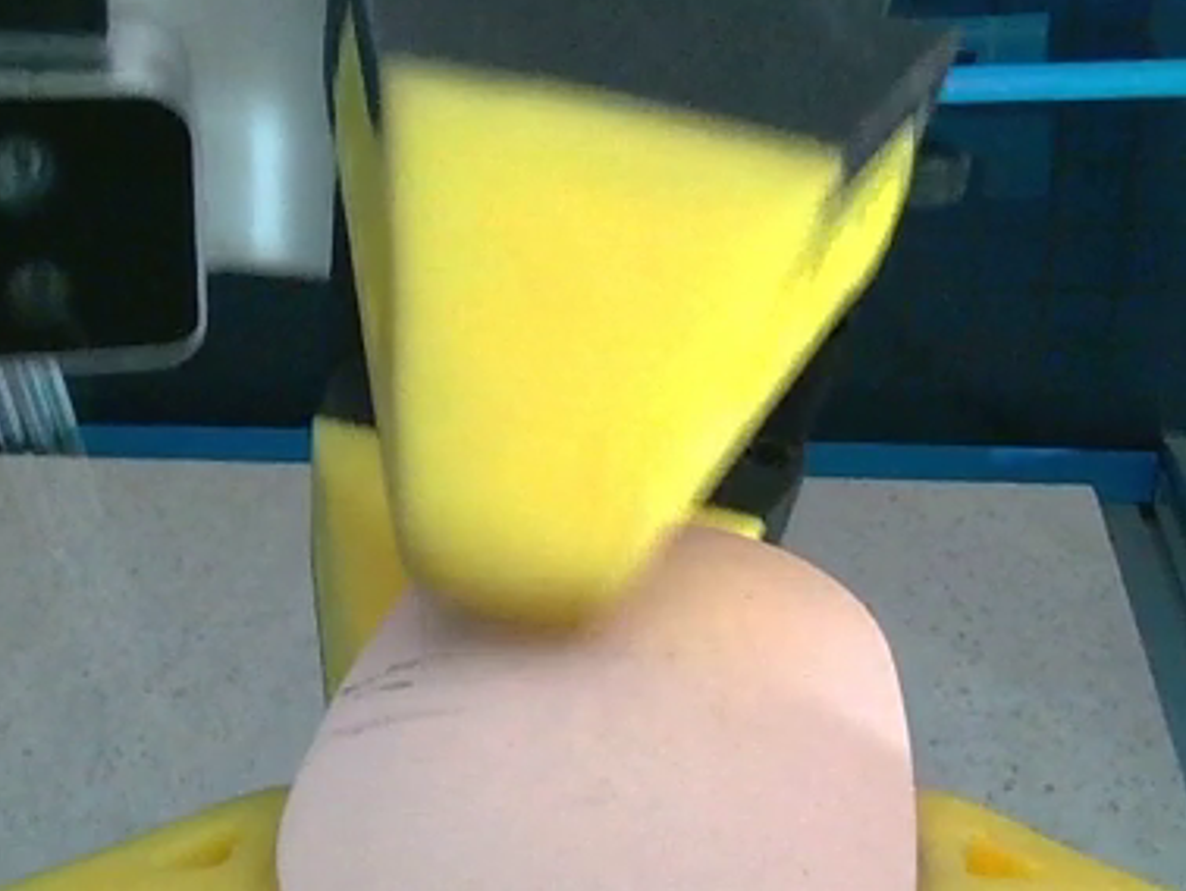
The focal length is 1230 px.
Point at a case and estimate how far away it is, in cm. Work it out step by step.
Pixel: (594, 804)
Endpoints: (277, 853), (914, 853)
Span in pixels = 914 - 277 = 637 px
Physical span ≈ 3.7 cm
Depth = focal length * physical span / span in pixels = 1230 * 3.7 / 637 = 7.1 cm
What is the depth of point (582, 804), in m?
0.072
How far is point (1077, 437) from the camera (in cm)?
70.6
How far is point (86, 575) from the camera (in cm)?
67.5
